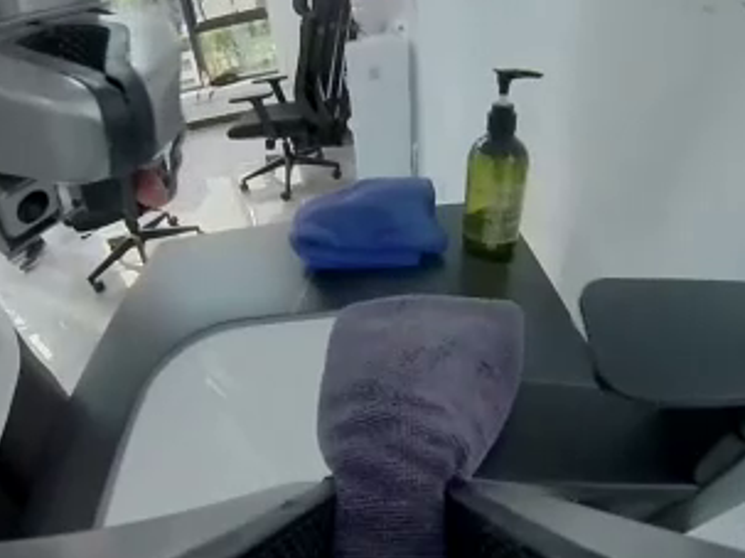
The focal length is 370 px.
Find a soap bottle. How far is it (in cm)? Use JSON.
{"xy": [495, 192], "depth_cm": 34.2}
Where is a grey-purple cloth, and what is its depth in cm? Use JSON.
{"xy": [414, 409], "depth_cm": 10.1}
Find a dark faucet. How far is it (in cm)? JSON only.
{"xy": [733, 340], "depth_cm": 7.4}
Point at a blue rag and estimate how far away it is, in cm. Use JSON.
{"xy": [365, 227], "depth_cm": 37.0}
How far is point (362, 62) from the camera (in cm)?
146.4
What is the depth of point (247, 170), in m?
2.558
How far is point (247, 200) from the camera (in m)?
2.252
